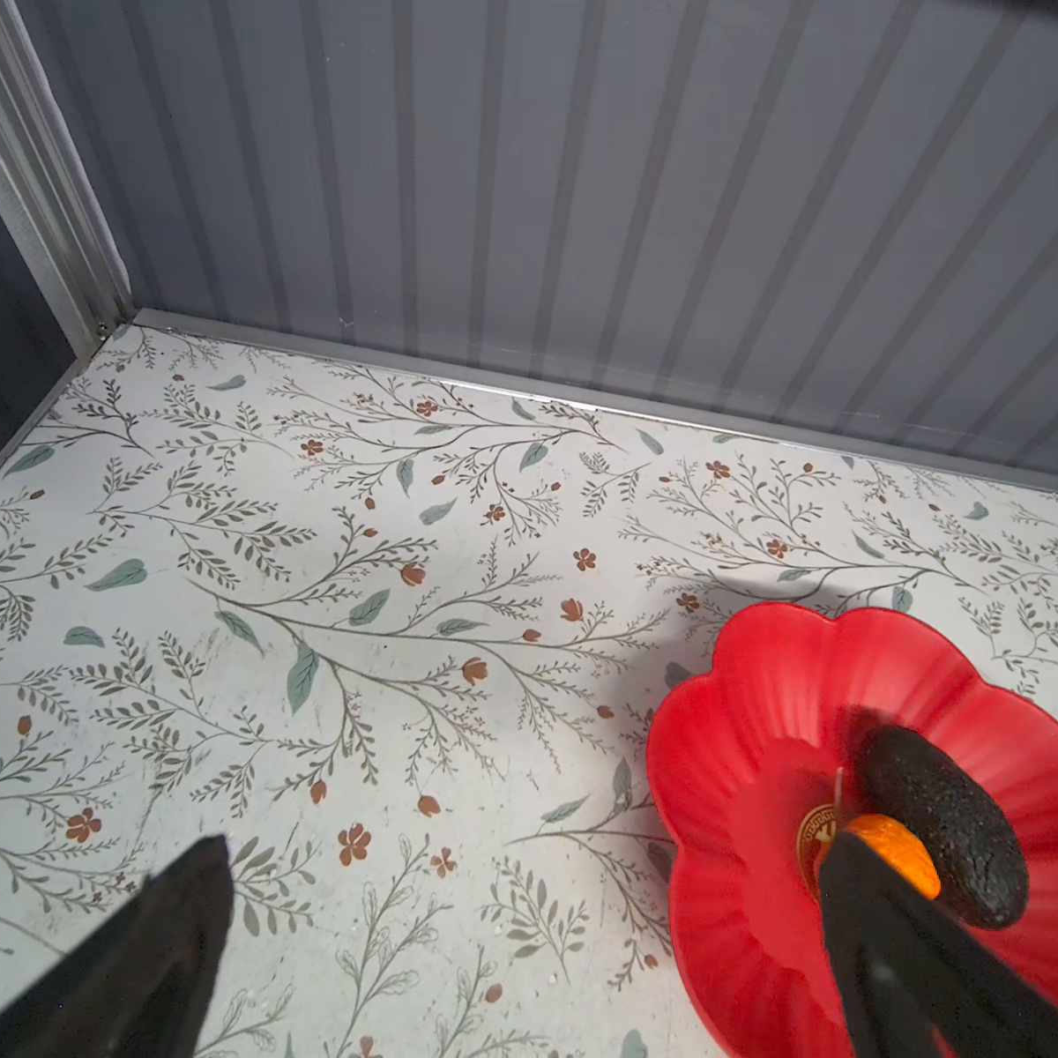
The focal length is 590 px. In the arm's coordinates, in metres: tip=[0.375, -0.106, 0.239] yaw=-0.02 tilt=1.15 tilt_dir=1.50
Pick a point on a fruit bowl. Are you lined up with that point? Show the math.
Fruit bowl: pixel (761, 725)
Spot straight below the gripper: (457, 985)
Offset right in the picture ≈ 0.168 m
Offset up in the picture ≈ 0.113 m
Picture right, in the arm's axes = (cos(yaw), sin(yaw)) = (cos(-0.02), sin(-0.02)) = (1.000, -0.020)
Picture up, in the arm's axes = (-sin(yaw), cos(yaw)) = (0.020, 1.000)
Move = offset right × picture right + offset up × picture up = 0.168 × (1.000, -0.020) + 0.113 × (0.020, 1.000) = (0.170, 0.110) m
New position = tip + move = (0.375, -0.106) + (0.170, 0.110) = (0.545, 0.004) m
Distance to move = √(0.170² + 0.110²) = 0.202 m
Lined up (within 0.02 m)? 0.202 ≥ 0.02, so no
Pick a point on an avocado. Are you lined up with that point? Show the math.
Avocado: pixel (913, 784)
Spot straight below the gripper: (457, 985)
Offset right in the picture ≈ 0.226 m
Offset up in the picture ≈ 0.076 m
Picture right, in the arm's axes = (cos(yaw), sin(yaw)) = (cos(-0.02), sin(-0.02)) = (1.000, -0.020)
Picture up, in the arm's axes = (-sin(yaw), cos(yaw)) = (0.020, 1.000)
Move = offset right × picture right + offset up × picture up = 0.226 × (1.000, -0.020) + 0.076 × (0.020, 1.000) = (0.228, 0.071) m
New position = tip + move = (0.375, -0.106) + (0.228, 0.071) = (0.603, -0.035) m
Distance to move = √(0.228² + 0.071²) = 0.239 m
Lined up (within 0.02 m)? 0.239 ≥ 0.02, so no
